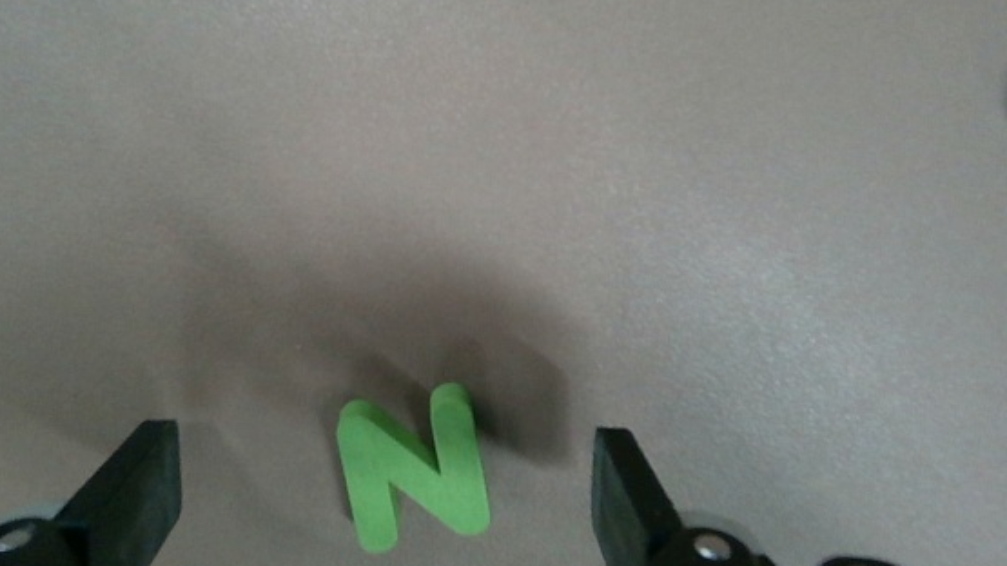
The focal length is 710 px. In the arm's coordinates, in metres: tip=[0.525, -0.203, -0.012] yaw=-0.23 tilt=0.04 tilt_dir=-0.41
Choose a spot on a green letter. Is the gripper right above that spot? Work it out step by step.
Green letter: pixel (387, 459)
Spot straight below the gripper: (387, 460)
Error right in the picture ≈ 0.000 m
Error up in the picture ≈ 0.005 m
Picture right, in the arm's axes = (cos(yaw), sin(yaw)) = (cos(-0.23), sin(-0.23)) = (0.974, -0.228)
Picture up, in the arm's axes = (-sin(yaw), cos(yaw)) = (0.228, 0.974)
Move = error right × picture right + error up × picture up = 0.000 × (0.974, -0.228) + 0.005 × (0.228, 0.974) = (0.001, 0.005) m
New position = tip + move = (0.525, -0.203) + (0.001, 0.005) = (0.526, -0.198) m
Length of the move = √(0.001² + 0.005²) = 0.005 m
Lined up (within 0.02 m)? 0.005 < 0.02, so yes
